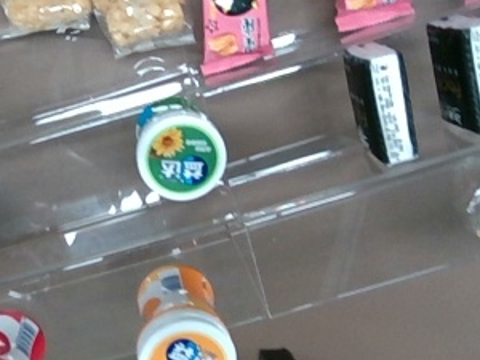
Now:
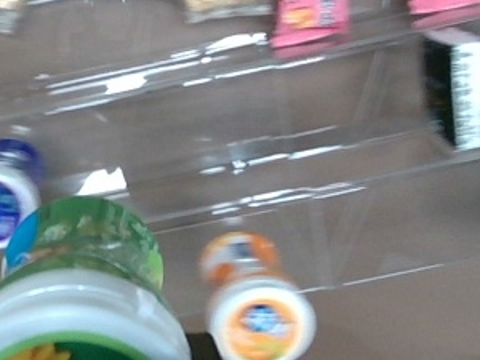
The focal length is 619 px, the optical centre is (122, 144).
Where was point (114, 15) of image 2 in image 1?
[42, 56]
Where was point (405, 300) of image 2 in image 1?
[373, 322]
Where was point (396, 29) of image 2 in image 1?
[323, 48]
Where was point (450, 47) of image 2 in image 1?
[368, 61]
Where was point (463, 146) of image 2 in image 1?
[393, 160]
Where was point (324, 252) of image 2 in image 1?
[283, 278]
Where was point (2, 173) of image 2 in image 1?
out of view
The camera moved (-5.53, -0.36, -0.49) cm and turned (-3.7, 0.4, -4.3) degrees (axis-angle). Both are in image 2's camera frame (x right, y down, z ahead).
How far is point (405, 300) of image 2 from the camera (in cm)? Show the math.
Match in image 1: (373, 322)
Lens distortion: small
With the camera's turn undone = (373, 322) rotated by (3.7, -0.4, 4.3) degrees = (351, 297)
Shift in x = 351 - 405 = -54 px
Pixels from centre = 351 - 122 = 229 px
Depth = (focal length * move right - pixels from centre * move ahead) / shift = (619 * (-5.53) - 229 * (-0.49)) / (-54) = (-3423.07 - (-112.21)) / (-54) = -3310.86 / (-54) = 61.3 cm
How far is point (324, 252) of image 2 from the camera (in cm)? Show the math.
Match in image 1: (283, 278)
Lens distortion: small
With the camera's turn undone = (283, 278) rotated by (3.7, -0.4, 4.3) degrees = (268, 248)
Shift in x = 268 - 324 = -56 px
Pixels from centre = 268 - 122 = 146 px
Depth = (focal length * move right - pixels from centre * move ahead) / shift = (619 * (-5.53) - 146 * (-0.49)) / (-56) = (-3423.07 - (-71.54)) / (-56) = -3351.53 / (-56) = 59.8 cm
